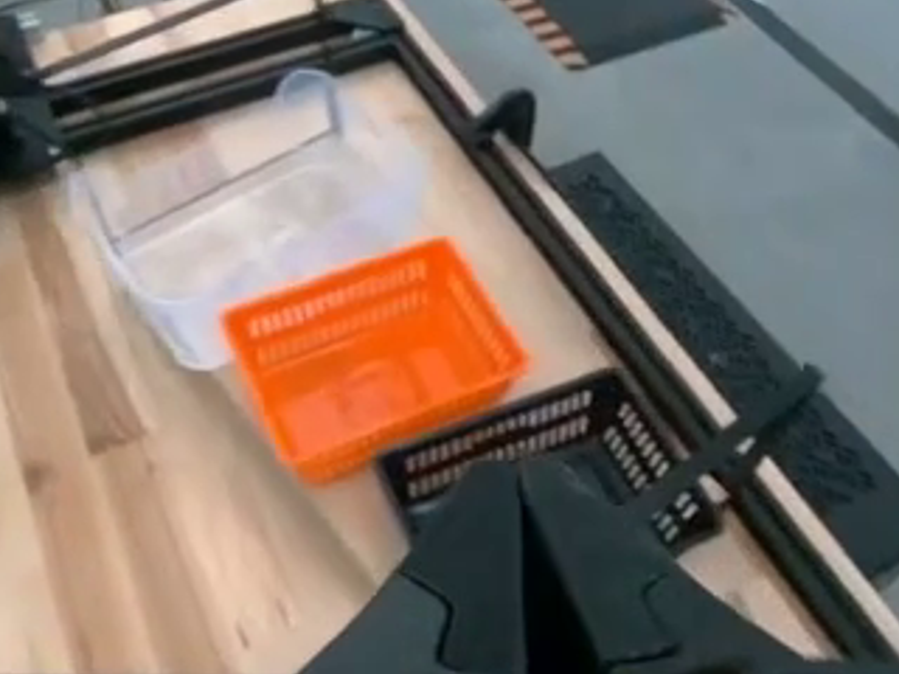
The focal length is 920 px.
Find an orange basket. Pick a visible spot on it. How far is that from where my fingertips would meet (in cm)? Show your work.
Where the fingertips would meet: pixel (497, 495), depth ≈ 10.9 cm
Orange basket: pixel (377, 349), depth ≈ 64.9 cm
Ahead = object depth − fingertip depth = 64.9 − 10.9 = 54.0 cm
Right of the fingertips ≈ -3.3 cm
Down from the fingertips ≈ -1.2 cm
Straight-line distance = √(ahead² + right² + down²) = √(54.0² + (-3.3)² + (-1.2)²) = 54.1 cm
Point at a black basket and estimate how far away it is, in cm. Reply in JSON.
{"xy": [582, 422], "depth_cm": 59.6}
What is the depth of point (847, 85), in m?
2.155
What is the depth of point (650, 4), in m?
2.344
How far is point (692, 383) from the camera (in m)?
0.619
